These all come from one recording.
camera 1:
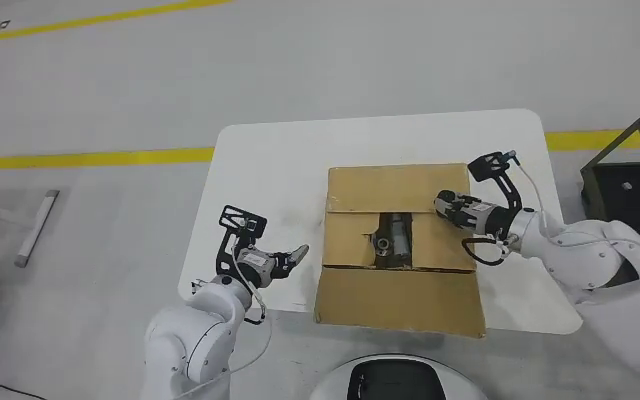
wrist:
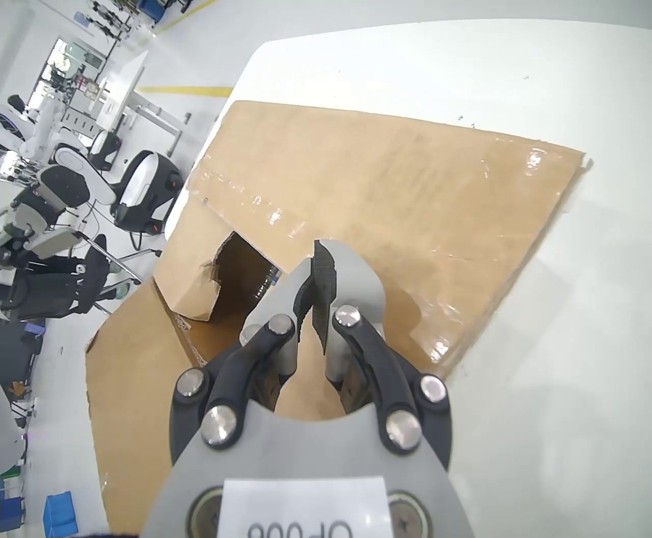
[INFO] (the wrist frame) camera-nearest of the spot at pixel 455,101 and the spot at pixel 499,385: the spot at pixel 499,385
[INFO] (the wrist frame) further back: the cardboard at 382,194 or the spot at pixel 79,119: the spot at pixel 79,119
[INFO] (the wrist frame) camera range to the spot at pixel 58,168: 11.2 in
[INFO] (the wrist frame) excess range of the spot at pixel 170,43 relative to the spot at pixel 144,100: 78.1 in
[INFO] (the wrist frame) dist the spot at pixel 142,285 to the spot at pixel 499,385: 15.4 in
